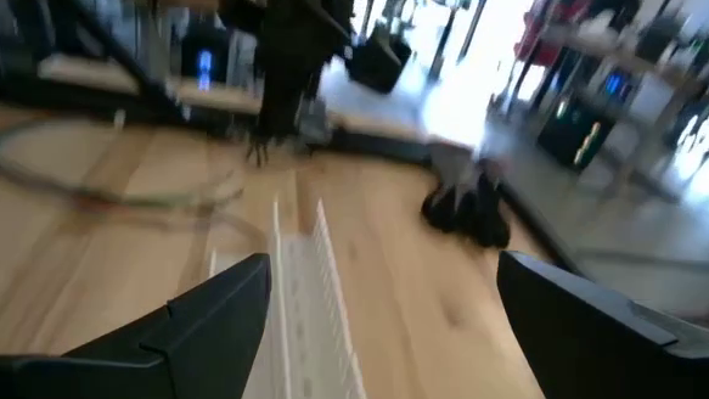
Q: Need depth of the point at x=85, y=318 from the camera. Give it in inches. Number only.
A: 11.8
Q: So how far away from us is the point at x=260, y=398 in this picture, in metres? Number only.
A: 0.272
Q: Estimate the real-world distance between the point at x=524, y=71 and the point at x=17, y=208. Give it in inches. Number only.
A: 150.3
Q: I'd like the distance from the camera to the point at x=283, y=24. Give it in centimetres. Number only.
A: 35.6
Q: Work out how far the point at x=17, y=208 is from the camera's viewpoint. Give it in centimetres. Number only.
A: 36.7
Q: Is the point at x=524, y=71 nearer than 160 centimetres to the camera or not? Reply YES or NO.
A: NO
